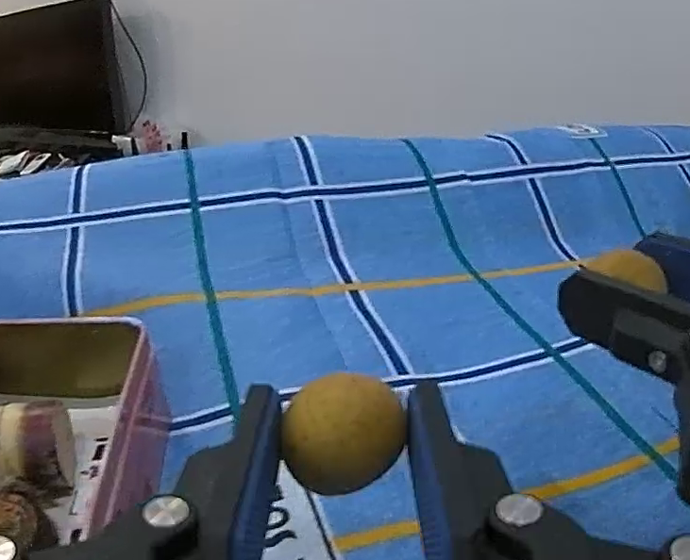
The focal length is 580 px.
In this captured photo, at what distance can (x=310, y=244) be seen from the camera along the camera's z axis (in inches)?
13.67

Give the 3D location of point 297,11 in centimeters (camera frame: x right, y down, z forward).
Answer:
(-12.3, -69.5, 138.0)

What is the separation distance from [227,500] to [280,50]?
151.7cm

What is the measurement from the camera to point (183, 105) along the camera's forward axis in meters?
1.648

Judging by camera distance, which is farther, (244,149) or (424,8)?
(424,8)

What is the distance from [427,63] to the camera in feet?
4.309

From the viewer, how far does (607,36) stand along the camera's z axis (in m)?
1.110

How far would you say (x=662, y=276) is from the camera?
0.148 metres

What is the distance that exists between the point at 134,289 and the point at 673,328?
26.7cm

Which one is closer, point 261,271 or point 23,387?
point 23,387

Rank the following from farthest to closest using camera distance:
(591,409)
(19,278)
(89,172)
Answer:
(89,172)
(19,278)
(591,409)

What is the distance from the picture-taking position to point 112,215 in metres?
0.338

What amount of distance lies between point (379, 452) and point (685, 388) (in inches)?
2.50

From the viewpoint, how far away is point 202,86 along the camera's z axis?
1.590 metres

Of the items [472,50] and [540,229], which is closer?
[540,229]

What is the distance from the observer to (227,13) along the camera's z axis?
145.6cm

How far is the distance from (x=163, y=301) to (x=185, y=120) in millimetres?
1505

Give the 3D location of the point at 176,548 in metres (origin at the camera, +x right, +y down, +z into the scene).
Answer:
(-0.024, 0.039, 0.074)

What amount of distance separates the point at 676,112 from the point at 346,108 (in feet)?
2.700

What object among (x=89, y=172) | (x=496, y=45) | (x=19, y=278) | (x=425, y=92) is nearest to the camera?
(x=19, y=278)

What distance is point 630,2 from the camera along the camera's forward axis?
1.052 meters

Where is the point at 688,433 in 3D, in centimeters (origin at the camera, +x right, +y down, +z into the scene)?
(6.0, 2.8, 8.6)

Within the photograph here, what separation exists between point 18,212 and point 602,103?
1223 mm
